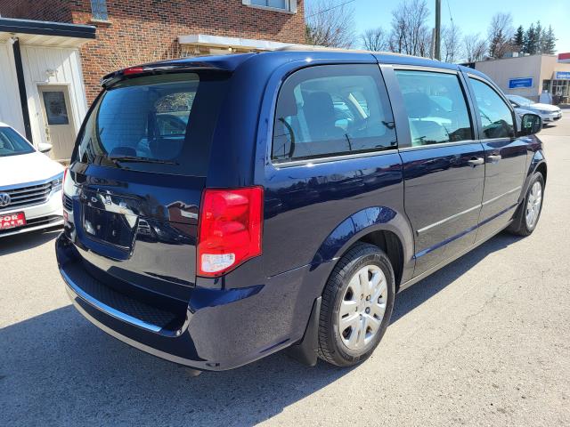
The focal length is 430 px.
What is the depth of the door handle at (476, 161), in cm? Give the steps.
Opposite edges: (467, 164), (484, 160)
True size ≈ 11.6 cm
Size in pixels = √((484 − 467)² + (164 − 160)²) = 17 px
Depth = focal length × true size / size in pixels = 430 × 11.6 / 17 = 293.4 cm
